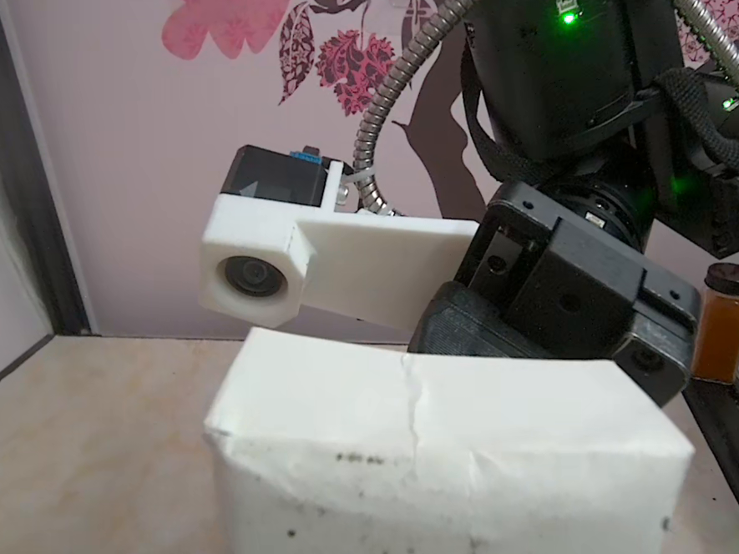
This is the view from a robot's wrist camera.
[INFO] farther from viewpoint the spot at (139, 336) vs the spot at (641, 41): The spot at (139, 336)
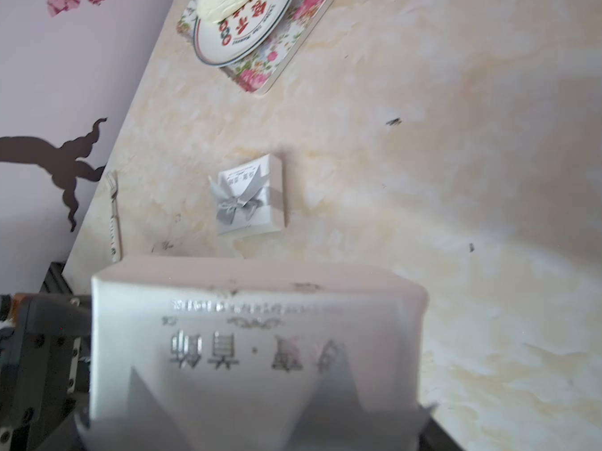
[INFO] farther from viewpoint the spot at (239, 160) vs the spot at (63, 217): The spot at (63, 217)
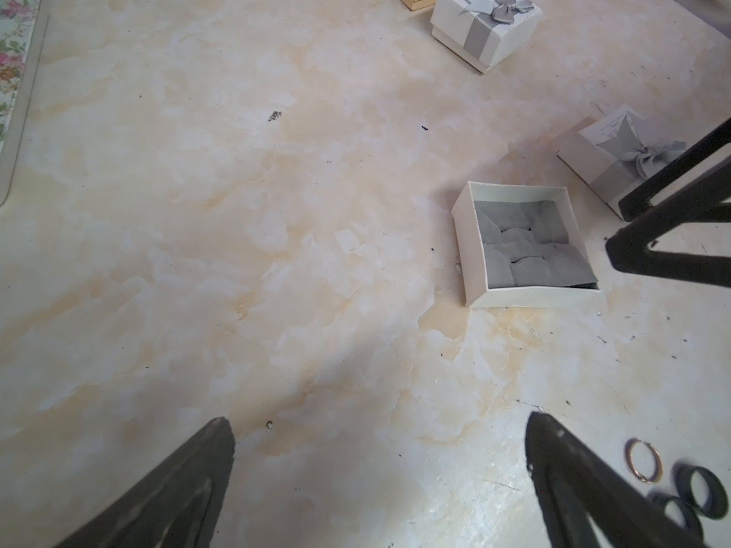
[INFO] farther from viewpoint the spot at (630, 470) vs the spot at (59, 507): The spot at (630, 470)
